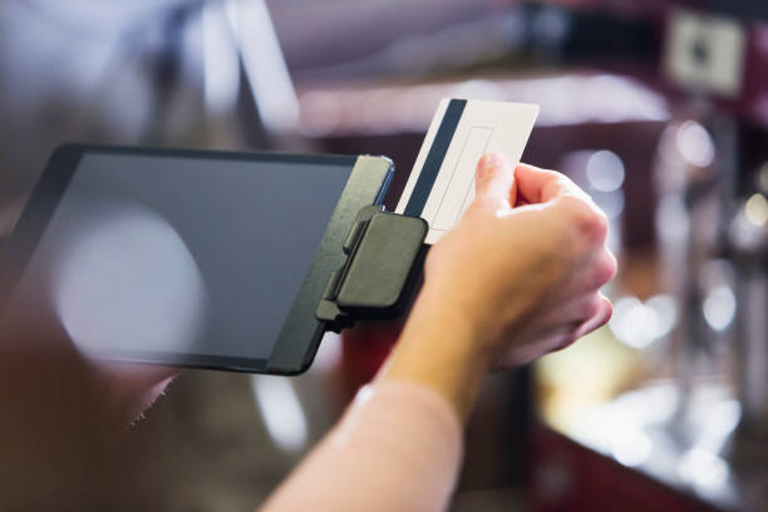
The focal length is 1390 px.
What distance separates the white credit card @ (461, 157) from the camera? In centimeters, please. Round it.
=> 78 centimeters.
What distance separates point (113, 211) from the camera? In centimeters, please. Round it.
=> 85 centimeters.
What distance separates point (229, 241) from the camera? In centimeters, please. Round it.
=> 83 centimeters.
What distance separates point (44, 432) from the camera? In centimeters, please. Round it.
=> 62 centimeters.
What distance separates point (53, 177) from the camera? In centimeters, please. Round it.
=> 86 centimeters.
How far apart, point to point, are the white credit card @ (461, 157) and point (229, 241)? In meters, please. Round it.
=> That's roughly 0.15 meters.
